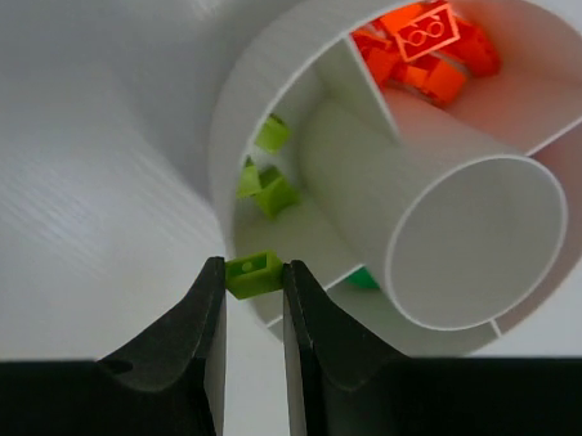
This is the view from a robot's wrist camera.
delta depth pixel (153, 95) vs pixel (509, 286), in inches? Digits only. 1.7
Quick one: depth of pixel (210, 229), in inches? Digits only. 10.4
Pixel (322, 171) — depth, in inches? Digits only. 8.0
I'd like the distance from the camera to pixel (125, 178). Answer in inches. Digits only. 9.4
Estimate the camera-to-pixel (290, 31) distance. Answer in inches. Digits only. 7.0
